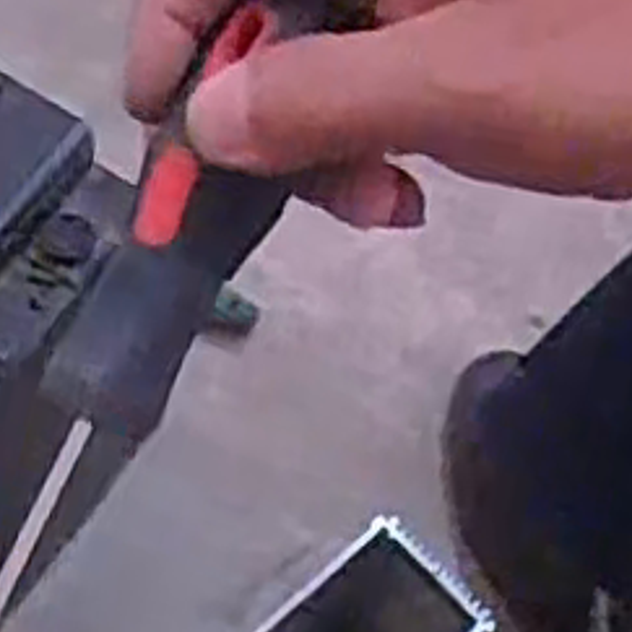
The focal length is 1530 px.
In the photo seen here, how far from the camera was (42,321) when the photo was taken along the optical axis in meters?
0.636

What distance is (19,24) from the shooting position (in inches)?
40.13

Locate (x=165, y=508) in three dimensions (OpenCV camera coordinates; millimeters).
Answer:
(-84, 107, 845)

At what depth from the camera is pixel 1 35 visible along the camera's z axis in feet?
3.339

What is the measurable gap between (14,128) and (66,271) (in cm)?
6.3

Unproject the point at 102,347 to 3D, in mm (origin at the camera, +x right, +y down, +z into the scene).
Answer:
(-46, 7, 330)

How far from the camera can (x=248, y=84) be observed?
31.9cm

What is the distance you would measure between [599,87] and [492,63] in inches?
0.92

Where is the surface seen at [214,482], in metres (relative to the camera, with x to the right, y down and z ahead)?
(-0.057, 0.094, 0.857)

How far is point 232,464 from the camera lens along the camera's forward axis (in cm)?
86.1

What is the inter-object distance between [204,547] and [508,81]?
563 mm

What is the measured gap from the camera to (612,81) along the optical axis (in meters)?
0.318

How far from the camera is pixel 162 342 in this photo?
334 mm

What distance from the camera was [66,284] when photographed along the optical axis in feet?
2.092

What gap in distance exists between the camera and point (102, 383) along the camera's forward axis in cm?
33.0
